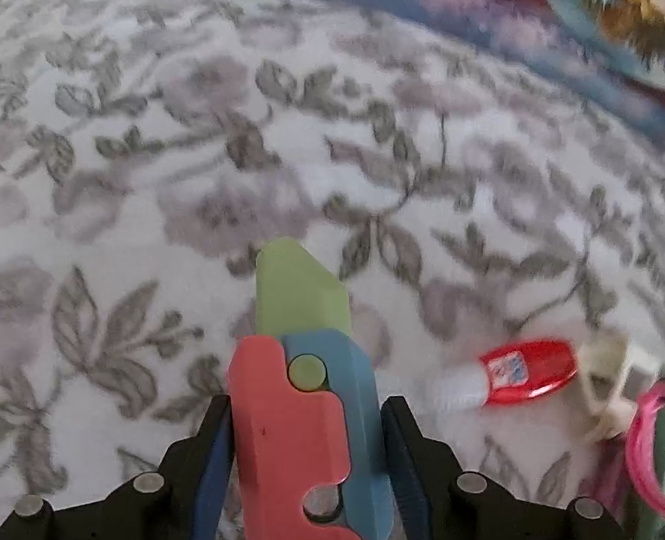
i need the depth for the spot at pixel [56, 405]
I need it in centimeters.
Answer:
14.3 centimeters
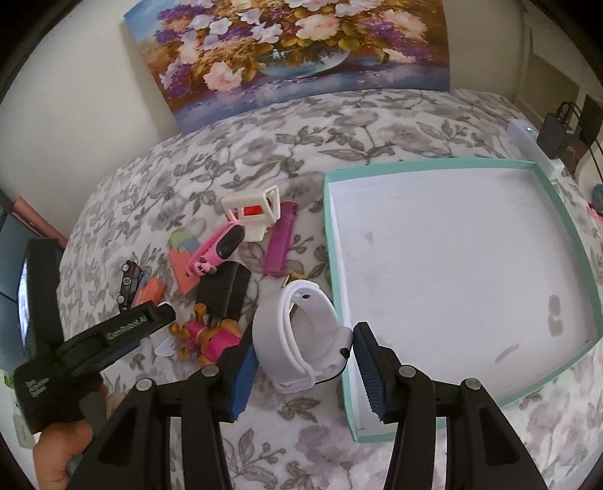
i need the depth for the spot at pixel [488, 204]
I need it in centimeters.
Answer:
18.8 centimeters
